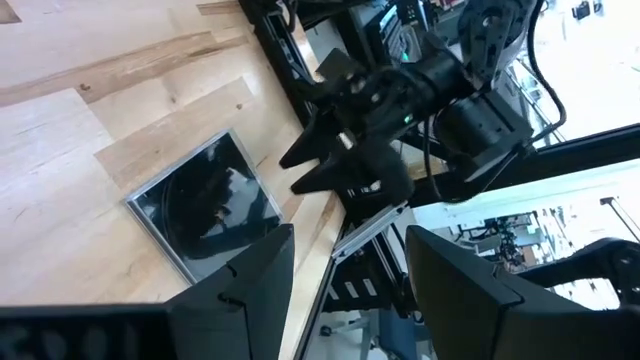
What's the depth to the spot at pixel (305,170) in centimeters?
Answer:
47.2 centimeters
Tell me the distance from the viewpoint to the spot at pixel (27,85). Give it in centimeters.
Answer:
19.6 centimeters
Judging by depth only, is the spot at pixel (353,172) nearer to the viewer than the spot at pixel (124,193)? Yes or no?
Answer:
no
